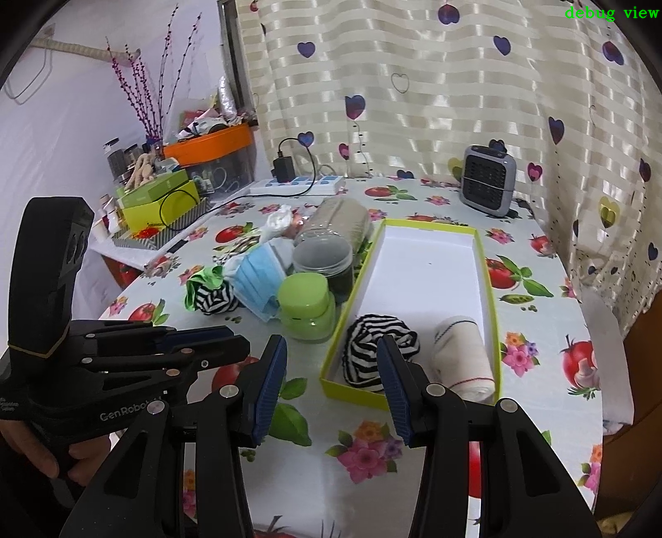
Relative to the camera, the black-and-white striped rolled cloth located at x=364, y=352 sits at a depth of 21cm.
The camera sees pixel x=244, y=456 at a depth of 17cm.
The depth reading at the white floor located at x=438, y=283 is 31cm.
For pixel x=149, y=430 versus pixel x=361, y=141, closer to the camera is pixel x=149, y=430.
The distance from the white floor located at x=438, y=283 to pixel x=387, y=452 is 22cm.
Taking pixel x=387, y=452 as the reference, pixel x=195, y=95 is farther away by 51cm.
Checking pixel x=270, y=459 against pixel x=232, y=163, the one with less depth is pixel x=270, y=459.
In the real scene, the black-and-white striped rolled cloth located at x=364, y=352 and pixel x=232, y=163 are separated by 75cm, point to point.
